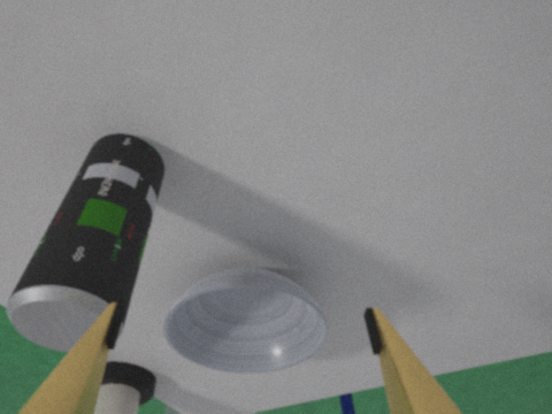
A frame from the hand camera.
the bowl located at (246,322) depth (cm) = 41
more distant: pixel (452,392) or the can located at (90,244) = pixel (452,392)
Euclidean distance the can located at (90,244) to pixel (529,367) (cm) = 267
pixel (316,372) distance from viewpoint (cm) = 50
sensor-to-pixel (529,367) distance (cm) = 225
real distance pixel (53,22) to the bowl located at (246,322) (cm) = 31
